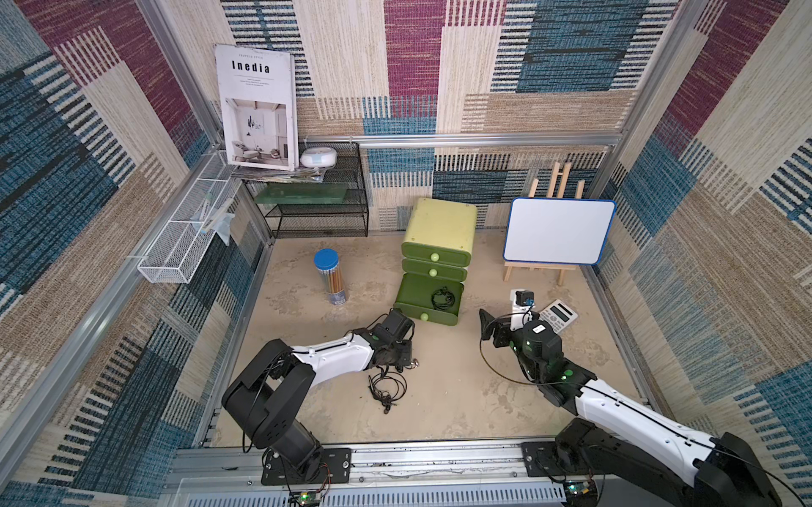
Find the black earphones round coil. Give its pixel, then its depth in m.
(442, 298), 1.033 m
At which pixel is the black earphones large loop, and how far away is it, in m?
(433, 295), 1.035 m
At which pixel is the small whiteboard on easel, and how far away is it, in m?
(543, 233), 0.996 m
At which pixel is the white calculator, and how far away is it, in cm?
(560, 316), 98.2 cm
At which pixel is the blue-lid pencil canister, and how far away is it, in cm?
(326, 261), 88.7 cm
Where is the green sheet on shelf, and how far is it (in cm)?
(269, 194), 102.2 cm
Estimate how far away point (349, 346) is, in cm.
59.4
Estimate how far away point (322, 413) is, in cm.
83.3
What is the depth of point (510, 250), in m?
1.02
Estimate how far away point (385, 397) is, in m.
0.84
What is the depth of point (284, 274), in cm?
113.3
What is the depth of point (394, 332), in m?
0.72
